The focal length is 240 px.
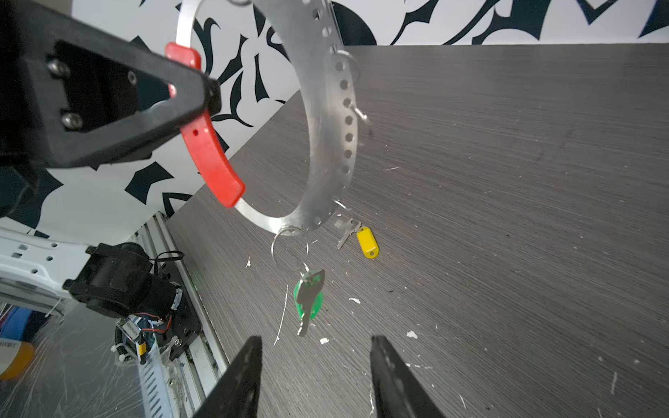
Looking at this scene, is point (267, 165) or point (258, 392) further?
point (267, 165)

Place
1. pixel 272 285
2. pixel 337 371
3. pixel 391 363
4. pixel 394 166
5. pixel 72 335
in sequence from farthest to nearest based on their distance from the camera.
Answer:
1. pixel 72 335
2. pixel 394 166
3. pixel 272 285
4. pixel 337 371
5. pixel 391 363

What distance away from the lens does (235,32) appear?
0.61m

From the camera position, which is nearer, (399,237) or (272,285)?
(399,237)

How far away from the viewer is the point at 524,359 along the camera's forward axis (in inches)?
9.33

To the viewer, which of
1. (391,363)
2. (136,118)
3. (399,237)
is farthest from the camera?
(399,237)

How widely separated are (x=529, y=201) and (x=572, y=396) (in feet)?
0.61

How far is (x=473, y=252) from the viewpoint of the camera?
30.3 centimetres

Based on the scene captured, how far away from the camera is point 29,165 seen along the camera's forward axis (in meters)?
0.11

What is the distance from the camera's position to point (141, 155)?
0.457 ft

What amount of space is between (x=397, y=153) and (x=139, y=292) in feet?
1.51

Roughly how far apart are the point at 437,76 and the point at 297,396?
57.8 cm

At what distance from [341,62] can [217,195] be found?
9.3cm

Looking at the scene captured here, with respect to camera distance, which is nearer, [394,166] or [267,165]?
[394,166]

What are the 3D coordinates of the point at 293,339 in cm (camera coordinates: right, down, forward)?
(-5.5, 16.1, 31.8)

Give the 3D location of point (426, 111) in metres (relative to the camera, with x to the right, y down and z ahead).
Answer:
(0.170, -0.172, 0.470)

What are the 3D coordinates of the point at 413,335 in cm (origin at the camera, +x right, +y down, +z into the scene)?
(8.7, 13.1, 27.6)

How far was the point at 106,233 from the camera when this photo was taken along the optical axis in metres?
0.57

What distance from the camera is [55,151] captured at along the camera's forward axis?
106 millimetres

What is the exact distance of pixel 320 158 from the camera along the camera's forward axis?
0.429ft

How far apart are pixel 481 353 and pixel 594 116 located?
0.33 metres

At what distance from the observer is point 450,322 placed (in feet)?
0.89

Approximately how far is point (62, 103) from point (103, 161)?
0.03 meters
